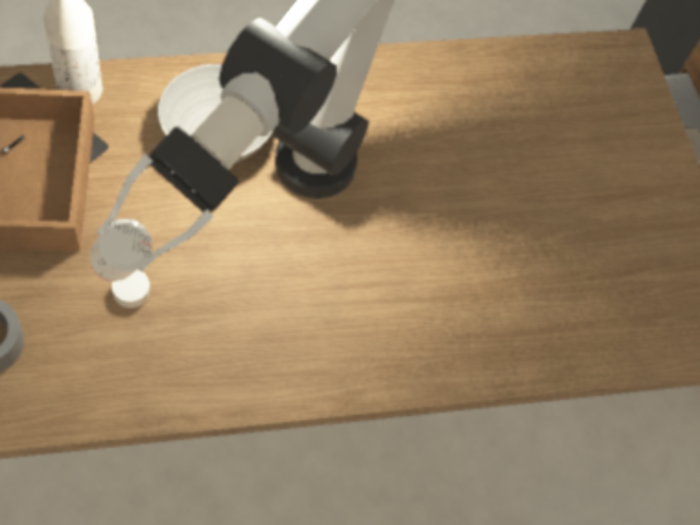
<question>Is the spot at pixel 166,466 nearer to the point the photo was taken from than the bottle located at 70,34?</question>
<answer>No.</answer>
<question>Is the spot at pixel 76,85 nearer to the point the photo was taken from than the jar located at 120,249?</question>
<answer>No.</answer>
<question>Is the spot at pixel 251,41 nearer to the point the photo was taken from than the spot at pixel 271,159?</question>
<answer>Yes.</answer>
<question>Is the spot at pixel 242,115 nearer to the point the photo was taken from than the spot at pixel 89,58?</question>
<answer>Yes.</answer>
<question>Depth reading at the spot at pixel 186,89?</question>
<answer>1.70 m.</answer>
<question>Give the 3D distance separating the jar located at 120,249 and the bottle located at 70,34.</question>
<answer>0.56 m.</answer>
<question>So how far is the spot at pixel 76,85 from the spot at pixel 242,115?</question>
<answer>0.54 m.</answer>
<question>Any idea how far the spot at pixel 89,58 is from the spot at pixel 251,41?</question>
<answer>0.47 m.</answer>
